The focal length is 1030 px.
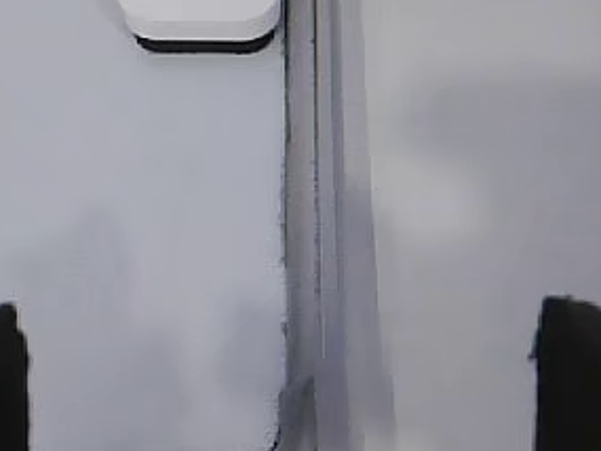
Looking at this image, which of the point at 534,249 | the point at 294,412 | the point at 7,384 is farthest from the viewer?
the point at 534,249

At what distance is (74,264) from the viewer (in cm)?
34.0

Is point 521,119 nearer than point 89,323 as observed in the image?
No

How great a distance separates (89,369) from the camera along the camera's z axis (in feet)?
1.050

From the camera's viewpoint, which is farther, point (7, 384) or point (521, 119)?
point (521, 119)

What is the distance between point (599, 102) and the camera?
1.254ft

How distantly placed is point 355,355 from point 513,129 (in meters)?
0.107

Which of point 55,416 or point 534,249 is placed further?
point 534,249

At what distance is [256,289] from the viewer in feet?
1.096

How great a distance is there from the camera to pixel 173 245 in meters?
0.343

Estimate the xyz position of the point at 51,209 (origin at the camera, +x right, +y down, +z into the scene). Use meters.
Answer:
(-0.085, -0.005, 0.352)

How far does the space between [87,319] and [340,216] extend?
9.1 centimetres

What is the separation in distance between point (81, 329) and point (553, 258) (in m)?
0.156

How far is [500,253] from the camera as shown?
34.9 cm

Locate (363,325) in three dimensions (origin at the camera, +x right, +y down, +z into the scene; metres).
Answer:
(0.020, 0.032, 0.335)

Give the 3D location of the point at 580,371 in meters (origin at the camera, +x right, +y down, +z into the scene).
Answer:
(0.028, 0.014, 0.105)

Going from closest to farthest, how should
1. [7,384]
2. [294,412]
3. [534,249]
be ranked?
[7,384]
[294,412]
[534,249]

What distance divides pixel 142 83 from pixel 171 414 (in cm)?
13.1

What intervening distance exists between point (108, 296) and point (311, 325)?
0.066 m

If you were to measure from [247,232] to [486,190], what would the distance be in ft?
0.280

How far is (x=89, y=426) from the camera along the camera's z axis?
31.0 cm

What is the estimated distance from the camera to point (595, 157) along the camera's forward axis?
14.54 inches

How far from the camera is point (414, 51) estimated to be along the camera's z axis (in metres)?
0.396
